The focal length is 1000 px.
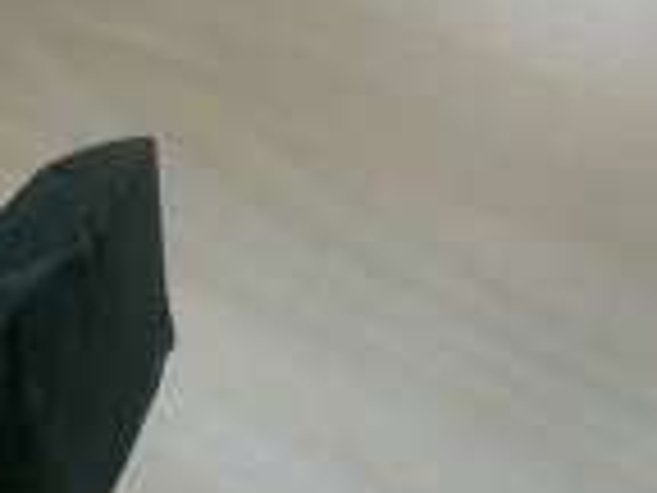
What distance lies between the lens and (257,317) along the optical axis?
175mm

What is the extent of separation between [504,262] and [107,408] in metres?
0.11

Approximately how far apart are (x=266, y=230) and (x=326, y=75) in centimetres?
3.7

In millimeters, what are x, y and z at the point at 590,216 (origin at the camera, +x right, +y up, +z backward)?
(49, 6, -184)

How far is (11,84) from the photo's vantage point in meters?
0.20

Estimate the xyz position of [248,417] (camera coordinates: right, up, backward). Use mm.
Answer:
(-13, -27, -166)

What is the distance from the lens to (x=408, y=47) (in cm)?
20.3

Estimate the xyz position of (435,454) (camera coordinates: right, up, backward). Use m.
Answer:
(0.017, -0.033, -0.163)

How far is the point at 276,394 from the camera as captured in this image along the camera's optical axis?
16.8cm

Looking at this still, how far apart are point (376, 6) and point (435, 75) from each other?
22mm

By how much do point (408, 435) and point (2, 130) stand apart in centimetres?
9.7

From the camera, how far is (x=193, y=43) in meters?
0.20

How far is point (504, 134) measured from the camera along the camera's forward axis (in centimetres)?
19.3

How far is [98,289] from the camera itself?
0.268 ft

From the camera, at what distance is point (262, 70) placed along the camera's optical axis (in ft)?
0.66

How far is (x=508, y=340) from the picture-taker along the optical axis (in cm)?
17.3

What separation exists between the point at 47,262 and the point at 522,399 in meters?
0.11

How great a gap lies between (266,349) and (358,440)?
0.86 inches
